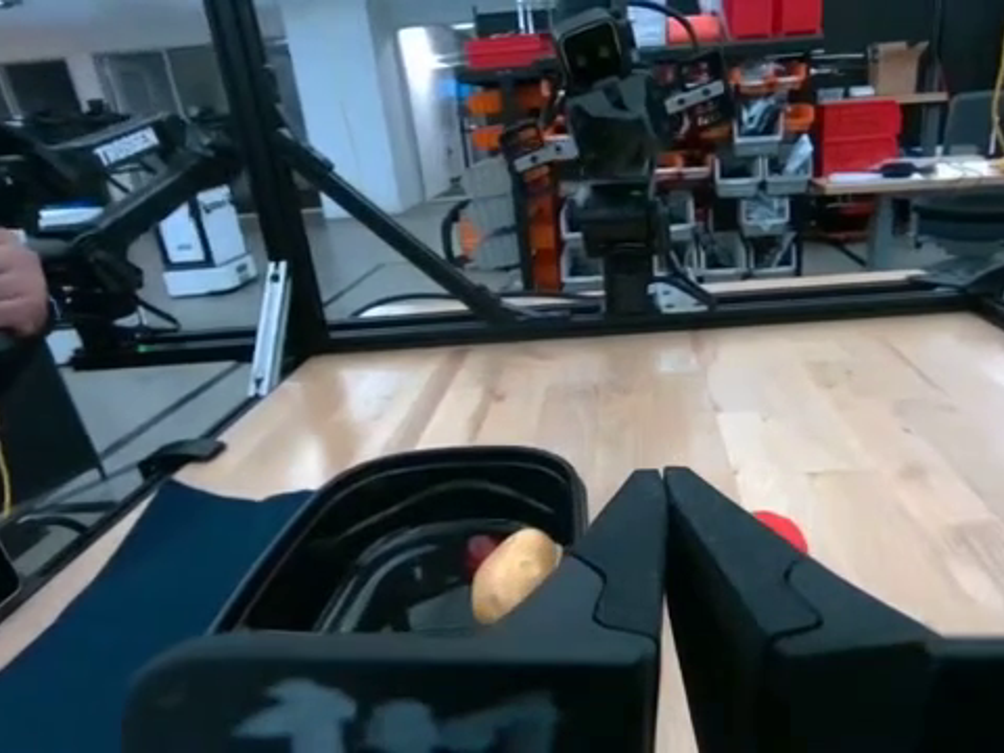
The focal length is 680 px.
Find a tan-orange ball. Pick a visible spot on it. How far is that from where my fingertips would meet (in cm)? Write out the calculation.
Where the fingertips would meet: pixel (657, 494), depth ~ 10.9 cm
Tan-orange ball: pixel (513, 574), depth ~ 31.8 cm
Ahead = object depth - fingertip depth = 31.8 - 10.9 = 20.9 cm
Right of the fingertips ~ -4.7 cm
Down from the fingertips ~ 7.3 cm
Straight-line distance = sqrt(ahead**2 + right**2 + down**2) = sqrt(20.9**2 + (-4.7)**2 + 7.3**2) = 22.6 cm
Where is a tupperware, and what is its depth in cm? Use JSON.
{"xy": [402, 521], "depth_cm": 39.2}
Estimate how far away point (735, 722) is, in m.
0.07
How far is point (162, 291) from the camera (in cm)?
356.6
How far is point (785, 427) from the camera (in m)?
0.50
